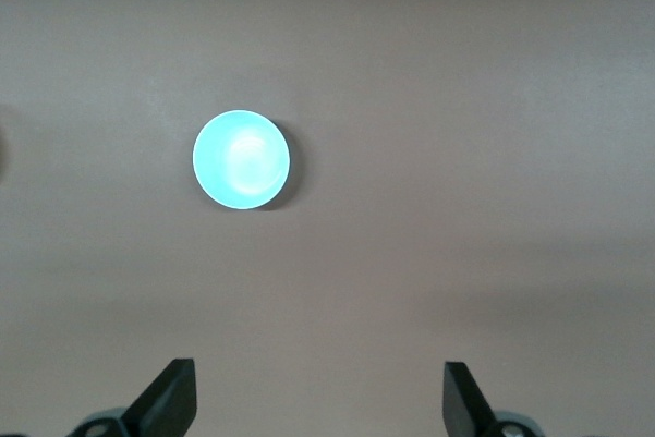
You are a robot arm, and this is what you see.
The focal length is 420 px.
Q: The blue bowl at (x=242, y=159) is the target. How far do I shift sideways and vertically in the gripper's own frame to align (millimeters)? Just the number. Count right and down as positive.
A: [-127, -90]
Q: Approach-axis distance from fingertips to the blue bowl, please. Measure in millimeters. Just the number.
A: 399
